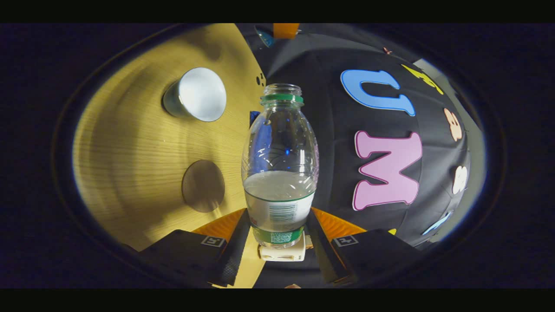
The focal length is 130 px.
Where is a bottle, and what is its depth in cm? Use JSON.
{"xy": [280, 150], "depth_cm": 9.0}
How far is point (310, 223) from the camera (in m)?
0.113
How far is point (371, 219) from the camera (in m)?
0.382
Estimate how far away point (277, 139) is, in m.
0.089
